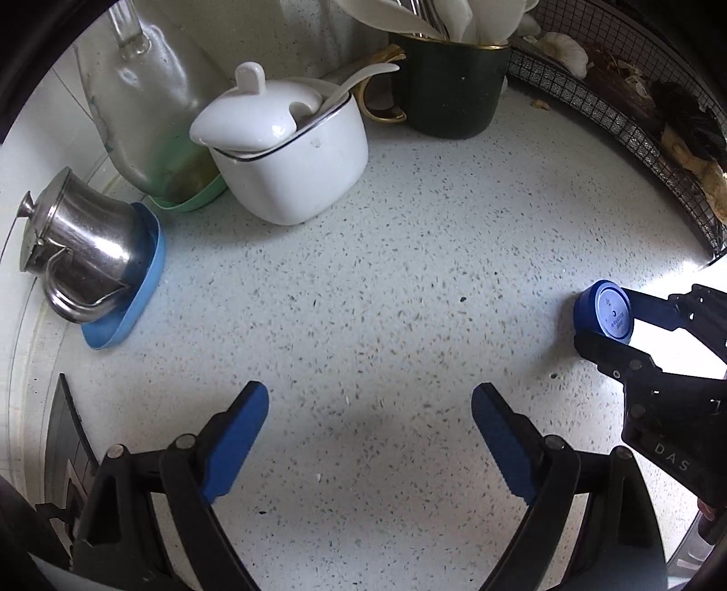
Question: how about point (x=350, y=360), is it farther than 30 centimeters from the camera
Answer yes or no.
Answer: No

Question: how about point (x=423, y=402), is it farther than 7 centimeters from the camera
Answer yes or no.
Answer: Yes

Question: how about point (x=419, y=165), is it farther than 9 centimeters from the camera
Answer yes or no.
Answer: Yes

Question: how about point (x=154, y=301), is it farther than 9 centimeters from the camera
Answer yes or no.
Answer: Yes

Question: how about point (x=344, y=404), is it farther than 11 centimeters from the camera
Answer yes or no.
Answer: Yes

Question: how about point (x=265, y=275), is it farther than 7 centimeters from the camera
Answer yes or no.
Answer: Yes

